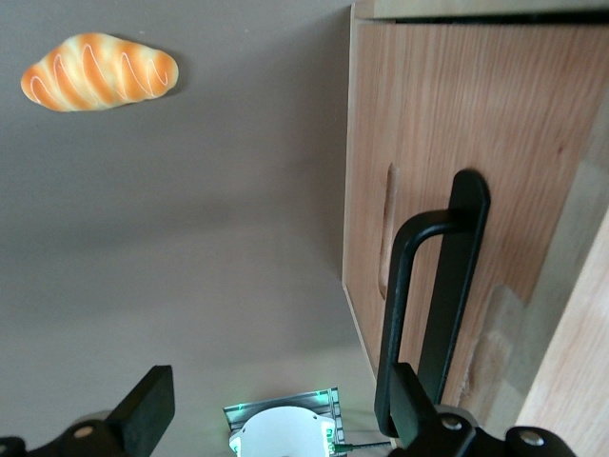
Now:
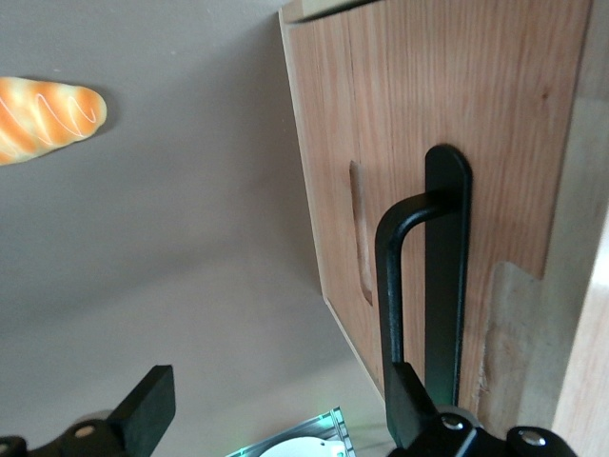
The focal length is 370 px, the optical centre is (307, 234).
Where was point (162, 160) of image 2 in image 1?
[218, 128]
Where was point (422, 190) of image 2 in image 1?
[446, 206]
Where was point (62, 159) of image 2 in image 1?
[131, 113]
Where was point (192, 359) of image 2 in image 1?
[212, 314]
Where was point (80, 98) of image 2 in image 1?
[157, 61]
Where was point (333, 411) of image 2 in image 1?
[330, 390]
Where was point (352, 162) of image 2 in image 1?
[392, 164]
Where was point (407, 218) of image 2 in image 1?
[427, 228]
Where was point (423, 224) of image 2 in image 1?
[441, 236]
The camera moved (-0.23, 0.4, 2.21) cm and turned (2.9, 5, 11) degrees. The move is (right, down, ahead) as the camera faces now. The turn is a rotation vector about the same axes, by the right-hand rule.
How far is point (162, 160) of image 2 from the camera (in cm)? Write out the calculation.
In image 1: (218, 128)
Lens distortion: small
Without the rotation = (218, 128) rotated by (-2.9, -5, -11) degrees = (167, 168)
Disparity in y = 168 - 160 = 8 px, too small to triangulate
Depth: about 36.6 cm
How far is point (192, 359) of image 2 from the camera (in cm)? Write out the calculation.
In image 1: (212, 314)
Lens distortion: small
Without the rotation = (212, 314) rotated by (-2.9, -5, -11) degrees = (195, 357)
Disparity in x = 195 - 192 = 3 px, too small to triangulate
Depth: about 47.5 cm
